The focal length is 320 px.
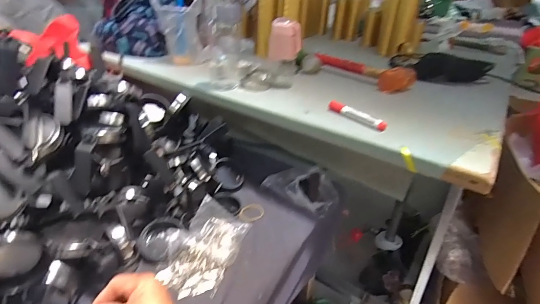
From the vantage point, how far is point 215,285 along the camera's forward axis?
0.486 metres

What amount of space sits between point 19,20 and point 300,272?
8.072 ft

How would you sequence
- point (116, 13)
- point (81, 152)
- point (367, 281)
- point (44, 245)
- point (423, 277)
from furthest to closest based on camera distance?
point (367, 281) > point (116, 13) > point (423, 277) > point (81, 152) > point (44, 245)

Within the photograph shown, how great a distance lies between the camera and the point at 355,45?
1.573 meters

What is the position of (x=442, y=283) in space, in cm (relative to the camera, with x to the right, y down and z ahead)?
(45.0, 34.2, 83.4)

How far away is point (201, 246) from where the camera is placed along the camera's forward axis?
1.663 ft

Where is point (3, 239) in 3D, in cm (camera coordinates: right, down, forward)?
(-31.2, 10.1, 37.4)

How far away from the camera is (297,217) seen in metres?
0.631

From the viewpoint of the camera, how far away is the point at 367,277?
1138mm

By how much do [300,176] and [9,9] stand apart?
2579 millimetres

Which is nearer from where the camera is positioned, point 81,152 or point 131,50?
point 81,152

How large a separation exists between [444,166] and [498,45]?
158.1cm

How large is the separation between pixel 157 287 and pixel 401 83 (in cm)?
71.7

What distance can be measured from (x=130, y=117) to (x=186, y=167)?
0.142 m

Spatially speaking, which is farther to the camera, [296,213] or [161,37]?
[161,37]

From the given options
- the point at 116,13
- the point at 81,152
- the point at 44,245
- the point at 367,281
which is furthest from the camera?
the point at 367,281

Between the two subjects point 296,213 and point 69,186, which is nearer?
point 69,186

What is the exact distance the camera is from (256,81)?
0.817m

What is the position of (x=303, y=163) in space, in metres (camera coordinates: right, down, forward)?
(0.085, 0.028, 0.811)

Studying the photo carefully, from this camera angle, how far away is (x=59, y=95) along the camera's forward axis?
1.605 ft

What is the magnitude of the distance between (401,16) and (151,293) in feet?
4.082

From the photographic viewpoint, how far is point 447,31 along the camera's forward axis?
3.251 ft

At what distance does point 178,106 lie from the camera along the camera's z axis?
1.966ft
